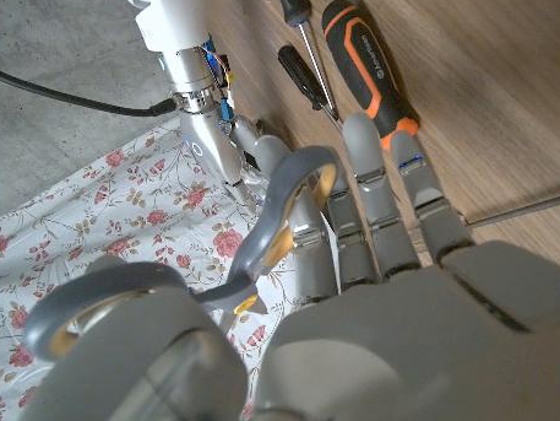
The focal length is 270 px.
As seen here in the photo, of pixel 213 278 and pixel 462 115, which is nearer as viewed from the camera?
pixel 462 115

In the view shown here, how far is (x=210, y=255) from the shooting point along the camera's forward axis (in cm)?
80.5

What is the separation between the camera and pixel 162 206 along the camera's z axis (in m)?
0.90

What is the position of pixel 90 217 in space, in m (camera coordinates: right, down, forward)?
(-0.568, 0.022, 0.907)

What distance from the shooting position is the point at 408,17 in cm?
19.3

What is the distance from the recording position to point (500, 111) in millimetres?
162

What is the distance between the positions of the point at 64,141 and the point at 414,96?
1.13 meters

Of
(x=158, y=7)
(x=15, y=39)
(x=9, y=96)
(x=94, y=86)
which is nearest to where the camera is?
(x=158, y=7)

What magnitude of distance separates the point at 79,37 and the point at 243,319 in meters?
0.81

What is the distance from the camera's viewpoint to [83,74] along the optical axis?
0.88 metres

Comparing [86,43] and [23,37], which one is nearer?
[23,37]

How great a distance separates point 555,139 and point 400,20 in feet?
0.43

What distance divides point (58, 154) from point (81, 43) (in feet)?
1.20

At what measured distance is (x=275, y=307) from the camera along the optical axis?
2.382 feet

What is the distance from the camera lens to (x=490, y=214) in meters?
0.20

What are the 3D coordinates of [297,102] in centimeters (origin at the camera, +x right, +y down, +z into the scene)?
(2.9, -15.4, 42.8)

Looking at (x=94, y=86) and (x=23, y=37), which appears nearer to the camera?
(x=23, y=37)

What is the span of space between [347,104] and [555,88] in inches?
7.79

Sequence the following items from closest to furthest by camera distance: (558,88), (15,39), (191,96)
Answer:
1. (558,88)
2. (191,96)
3. (15,39)

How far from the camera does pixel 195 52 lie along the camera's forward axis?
0.35 meters

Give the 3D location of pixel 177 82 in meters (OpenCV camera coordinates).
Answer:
(-0.125, -0.145, 0.363)

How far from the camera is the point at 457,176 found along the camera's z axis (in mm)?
216

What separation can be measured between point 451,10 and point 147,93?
3.460 feet
